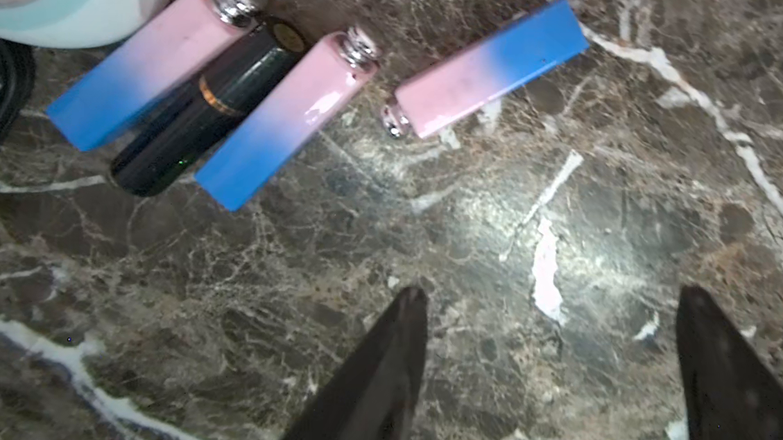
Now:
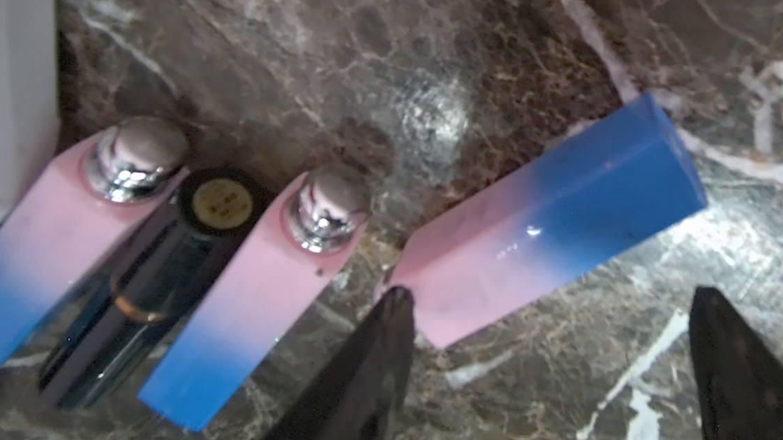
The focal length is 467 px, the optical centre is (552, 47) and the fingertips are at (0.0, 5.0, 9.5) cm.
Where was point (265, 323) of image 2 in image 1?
[306, 116]
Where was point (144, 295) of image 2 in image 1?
[226, 91]
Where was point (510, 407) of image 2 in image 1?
[453, 231]
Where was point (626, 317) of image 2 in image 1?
[539, 155]
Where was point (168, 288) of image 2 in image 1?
[244, 88]
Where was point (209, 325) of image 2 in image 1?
[266, 116]
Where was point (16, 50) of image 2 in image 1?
out of view
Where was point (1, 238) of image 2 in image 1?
[131, 43]
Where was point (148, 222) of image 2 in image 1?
[241, 38]
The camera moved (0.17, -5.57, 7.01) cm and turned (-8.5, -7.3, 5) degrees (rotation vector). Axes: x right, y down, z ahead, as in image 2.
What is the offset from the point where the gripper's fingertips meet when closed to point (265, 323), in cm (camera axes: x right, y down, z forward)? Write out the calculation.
Same point in image 1: (306, 116)
Lens distortion: small
Corrected for the turn = (306, 116) rotated by (8.5, 7.3, -5) degrees = (384, 62)
Disparity in y = 62 − 323 = -261 px
Pixels from centre = 62 − 47 = 15 px
Depth = (focal length × move down − pixels from centre × move ahead) ÷ disparity = (467 × (-5.57) − 15 × 7.01) ÷ (-261) = (-2601.19 − 105.15) ÷ (-261) = -2706.34 ÷ (-261) = 10.4 cm
Right of the camera ≈ -6.4 cm
Down from the camera ≈ 5.8 cm
Offset = (right, down, depth) − fingertips = (-6.4, 5.8, 10.4) − (0.0, 5.0, 9.5) = (-6.4, 0.8, 0.9) cm
Is that point where the fingertips would close? no
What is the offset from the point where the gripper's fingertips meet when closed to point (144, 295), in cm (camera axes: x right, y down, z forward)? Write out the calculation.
Same point in image 1: (226, 91)
Lens distortion: small
Corrected for the turn = (226, 91) rotated by (8.5, 7.3, -5) degrees = (311, 44)
Disparity in y = 44 − 295 = -251 px
Pixels from centre = 44 − 47 = -3 px
Depth = (focal length × move down − pixels from centre × move ahead) ÷ disparity = (467 × (-5.57) − (-3) × 7.01) ÷ (-251) = (-2601.19 − (-21.03)) ÷ (-251) = -2580.16 ÷ (-251) = 10.3 cm
Right of the camera ≈ -9.0 cm
Down from the camera ≈ 5.1 cm
Offset = (right, down, depth) − fingertips = (-9.0, 5.1, 10.3) − (0.0, 5.0, 9.5) = (-9.0, 0.1, 0.8) cm
Is that point where the fingertips would close? no
